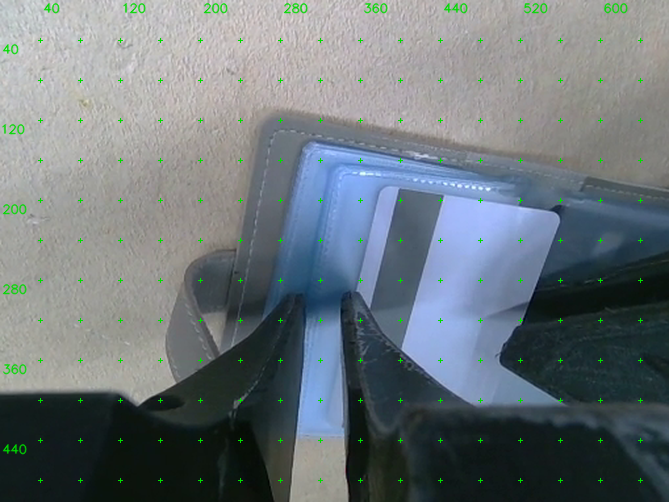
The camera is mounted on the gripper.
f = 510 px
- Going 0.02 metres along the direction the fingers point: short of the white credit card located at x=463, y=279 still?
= no
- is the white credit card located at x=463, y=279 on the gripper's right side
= yes
